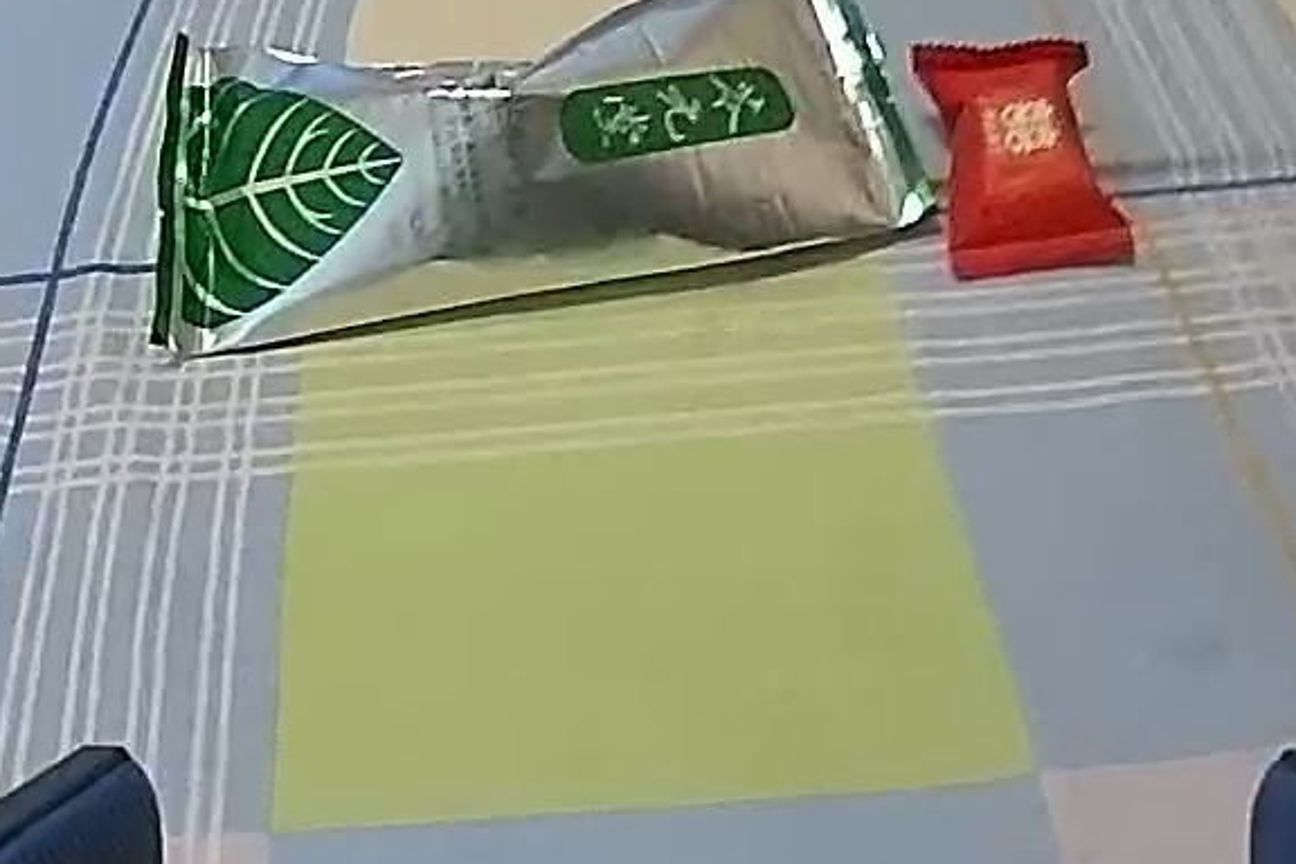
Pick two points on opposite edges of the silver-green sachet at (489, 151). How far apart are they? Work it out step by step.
Actual size ≈ 18.8 cm
Endpoints: (161, 201), (888, 91)
Size in the image = √((888 − 161)² + (201 − 91)²) = 735 px
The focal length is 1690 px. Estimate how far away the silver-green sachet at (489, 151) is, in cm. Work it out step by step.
Depth = focal length × actual size ÷ size in the image = 1690 × 18.8 ÷ 735 = 43.2 cm
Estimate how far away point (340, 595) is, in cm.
34.6
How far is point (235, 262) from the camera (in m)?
0.399
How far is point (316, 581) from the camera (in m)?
0.349
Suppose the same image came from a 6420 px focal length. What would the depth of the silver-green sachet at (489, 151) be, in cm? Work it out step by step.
Depth = focal length × actual size ÷ size in the image = 6420 × 18.8 ÷ 735 = 164.2 cm
